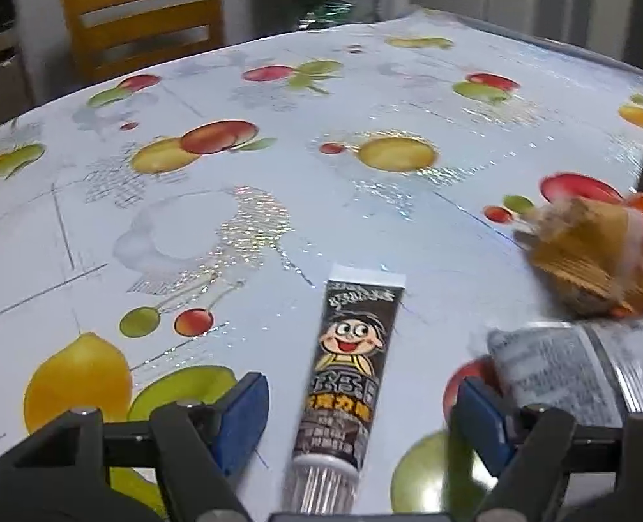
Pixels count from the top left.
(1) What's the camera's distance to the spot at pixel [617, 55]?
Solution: Looks like 262.8 centimetres.
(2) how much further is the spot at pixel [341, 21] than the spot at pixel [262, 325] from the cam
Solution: 114.9 centimetres more distance.
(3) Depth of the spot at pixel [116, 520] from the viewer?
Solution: Maybe 5.6 centimetres.
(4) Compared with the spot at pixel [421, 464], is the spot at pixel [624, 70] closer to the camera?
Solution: no
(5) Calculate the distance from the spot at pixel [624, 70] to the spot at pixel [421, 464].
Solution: Approximately 50.7 centimetres.
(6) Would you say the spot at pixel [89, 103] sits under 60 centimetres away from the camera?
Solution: yes
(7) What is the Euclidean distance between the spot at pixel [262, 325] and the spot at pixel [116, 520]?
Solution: I get 14.5 centimetres.
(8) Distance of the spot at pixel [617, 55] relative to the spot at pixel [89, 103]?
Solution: Around 341.8 centimetres.
